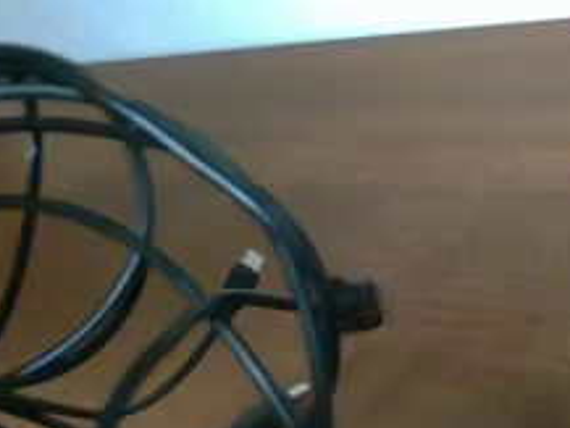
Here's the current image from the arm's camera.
What's the range from the camera to point (390,274), in centimetres? Roughly is fine.

45

Work out how far point (379,74) is from point (545,61). [centimetres] Roughly is fine.

12

Which one is farther, camera-wise: point (432,179) or point (379,74)?

point (379,74)

If you stretched a string from point (148,389) straight to point (198,27), how long would it be, in centimetres? Roughly is fine.

37

